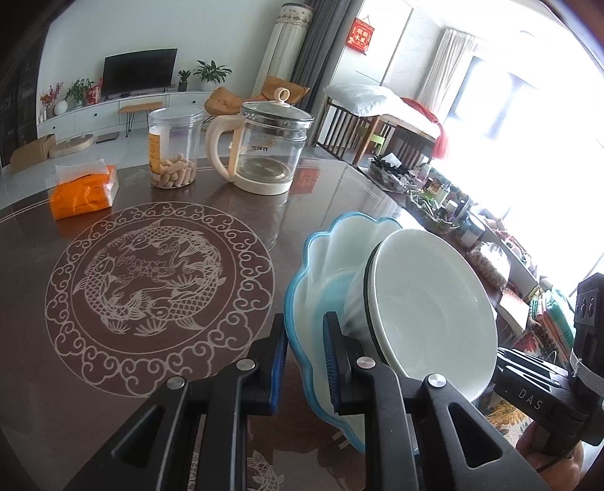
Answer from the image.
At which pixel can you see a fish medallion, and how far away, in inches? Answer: (159, 295), 10 inches
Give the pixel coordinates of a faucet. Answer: not found
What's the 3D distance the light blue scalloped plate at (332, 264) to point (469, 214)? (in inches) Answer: 38
